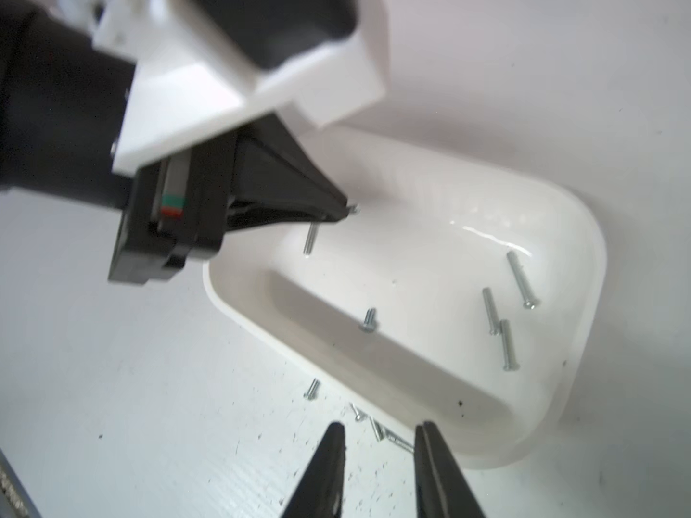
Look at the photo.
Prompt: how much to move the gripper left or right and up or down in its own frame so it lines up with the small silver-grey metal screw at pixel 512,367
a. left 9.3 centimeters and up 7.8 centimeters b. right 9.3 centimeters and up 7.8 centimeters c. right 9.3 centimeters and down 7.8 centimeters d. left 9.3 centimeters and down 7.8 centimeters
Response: c.

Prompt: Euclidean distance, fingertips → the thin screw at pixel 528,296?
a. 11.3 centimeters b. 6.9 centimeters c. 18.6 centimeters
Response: c.

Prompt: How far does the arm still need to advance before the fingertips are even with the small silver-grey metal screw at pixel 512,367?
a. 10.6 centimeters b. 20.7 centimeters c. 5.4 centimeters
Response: a.

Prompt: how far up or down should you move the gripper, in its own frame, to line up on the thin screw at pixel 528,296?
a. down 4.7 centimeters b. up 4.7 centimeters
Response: a.

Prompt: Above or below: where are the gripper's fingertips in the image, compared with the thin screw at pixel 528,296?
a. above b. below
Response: b.

